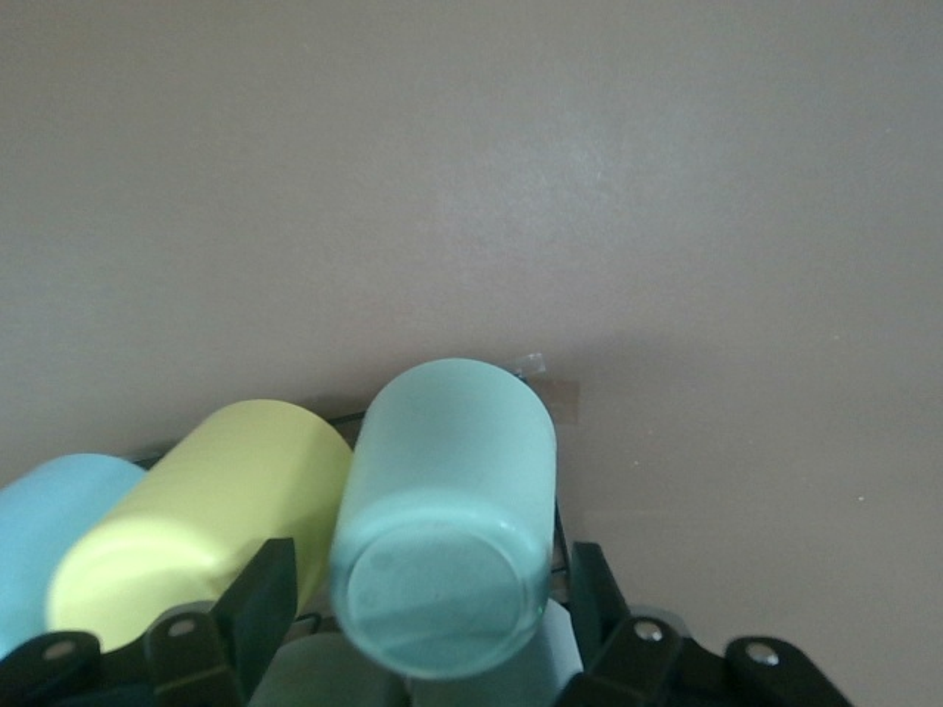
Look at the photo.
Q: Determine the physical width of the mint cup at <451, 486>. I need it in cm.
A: 5.6
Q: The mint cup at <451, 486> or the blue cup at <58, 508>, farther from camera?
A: blue cup
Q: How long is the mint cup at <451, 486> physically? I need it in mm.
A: 99
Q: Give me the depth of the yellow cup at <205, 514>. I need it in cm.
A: 14.7
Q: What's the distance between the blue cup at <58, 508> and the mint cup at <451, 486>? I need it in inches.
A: 5.5
